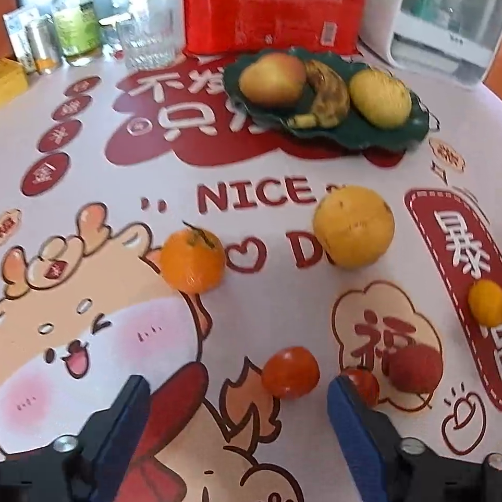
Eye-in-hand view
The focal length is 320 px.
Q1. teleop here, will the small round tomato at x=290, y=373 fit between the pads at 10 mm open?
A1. no

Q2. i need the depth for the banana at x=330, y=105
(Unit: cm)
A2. 25.3 cm

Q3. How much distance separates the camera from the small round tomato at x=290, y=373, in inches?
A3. 6.3 in

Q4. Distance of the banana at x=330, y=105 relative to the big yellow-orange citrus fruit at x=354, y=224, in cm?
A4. 16.4 cm

